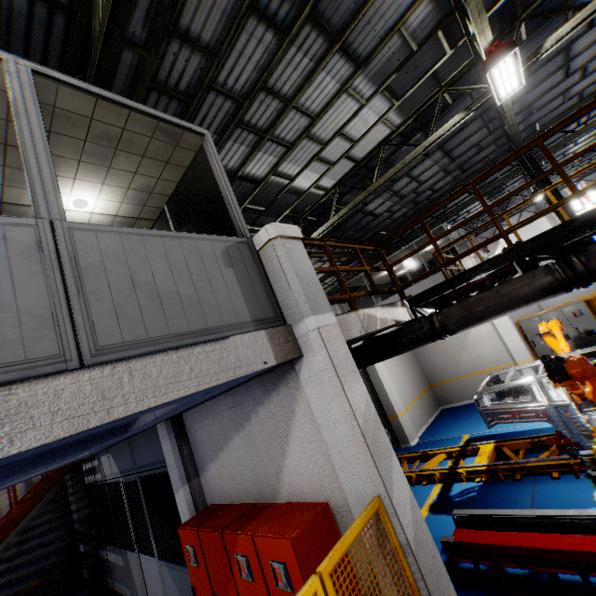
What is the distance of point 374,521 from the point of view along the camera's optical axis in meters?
2.79

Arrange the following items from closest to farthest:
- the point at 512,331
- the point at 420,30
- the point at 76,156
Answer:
1. the point at 76,156
2. the point at 420,30
3. the point at 512,331

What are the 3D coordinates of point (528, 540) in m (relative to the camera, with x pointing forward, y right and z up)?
(3.82, 2.96, -3.11)

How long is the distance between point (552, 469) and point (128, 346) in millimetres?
7868

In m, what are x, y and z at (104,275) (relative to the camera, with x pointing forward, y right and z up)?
(2.38, -1.55, 0.18)

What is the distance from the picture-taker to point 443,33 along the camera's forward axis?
21.5ft

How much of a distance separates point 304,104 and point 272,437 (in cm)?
699

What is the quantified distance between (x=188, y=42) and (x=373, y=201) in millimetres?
9578

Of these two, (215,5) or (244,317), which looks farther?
(215,5)

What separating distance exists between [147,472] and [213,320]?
5.61m

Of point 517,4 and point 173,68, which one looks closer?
point 173,68

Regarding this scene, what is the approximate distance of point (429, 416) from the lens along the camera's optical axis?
39.1ft

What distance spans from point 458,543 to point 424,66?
9615 millimetres

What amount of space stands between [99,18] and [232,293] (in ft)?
12.7

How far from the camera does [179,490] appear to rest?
5270mm

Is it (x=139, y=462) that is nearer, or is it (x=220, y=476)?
(x=220, y=476)

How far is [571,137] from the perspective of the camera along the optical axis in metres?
11.9

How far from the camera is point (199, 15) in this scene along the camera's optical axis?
15.1 feet

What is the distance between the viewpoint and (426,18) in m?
6.08

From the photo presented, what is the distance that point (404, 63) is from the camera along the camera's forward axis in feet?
22.4

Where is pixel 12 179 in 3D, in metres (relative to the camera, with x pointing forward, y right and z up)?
(3.69, -3.53, 1.47)

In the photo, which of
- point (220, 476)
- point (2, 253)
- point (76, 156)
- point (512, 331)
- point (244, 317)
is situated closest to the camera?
point (2, 253)

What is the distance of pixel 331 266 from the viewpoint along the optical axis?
16.3 ft
